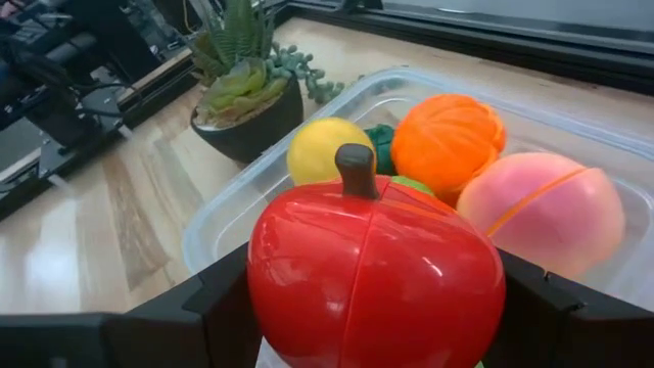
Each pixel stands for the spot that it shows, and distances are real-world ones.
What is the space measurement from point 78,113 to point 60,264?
220 millimetres

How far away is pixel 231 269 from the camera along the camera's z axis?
0.077 m

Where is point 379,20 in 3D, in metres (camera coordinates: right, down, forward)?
(0.060, -0.192, 0.384)

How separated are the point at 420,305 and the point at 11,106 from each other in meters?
0.549

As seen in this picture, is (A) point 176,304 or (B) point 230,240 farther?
(B) point 230,240

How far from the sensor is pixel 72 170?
44.5 cm

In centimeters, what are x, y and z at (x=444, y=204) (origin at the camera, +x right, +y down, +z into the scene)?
(2.7, 0.4, 7.7)

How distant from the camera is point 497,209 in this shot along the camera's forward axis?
120mm

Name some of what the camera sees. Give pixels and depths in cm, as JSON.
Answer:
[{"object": "red toy apple", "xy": [373, 270], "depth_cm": 5.8}, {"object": "yellow lemon", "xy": [325, 148], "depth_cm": 15.7}]

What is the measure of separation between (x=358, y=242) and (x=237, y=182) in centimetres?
14.6

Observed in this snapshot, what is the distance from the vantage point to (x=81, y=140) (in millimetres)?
446

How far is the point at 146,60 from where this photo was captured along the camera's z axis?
2.660ft

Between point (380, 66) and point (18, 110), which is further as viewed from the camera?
point (18, 110)

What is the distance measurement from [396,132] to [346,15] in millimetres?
318

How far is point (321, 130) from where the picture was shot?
16.2cm

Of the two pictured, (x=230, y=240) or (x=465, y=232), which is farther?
(x=230, y=240)

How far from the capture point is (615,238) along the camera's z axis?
10.7 cm

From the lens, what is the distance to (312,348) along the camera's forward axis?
0.059 metres
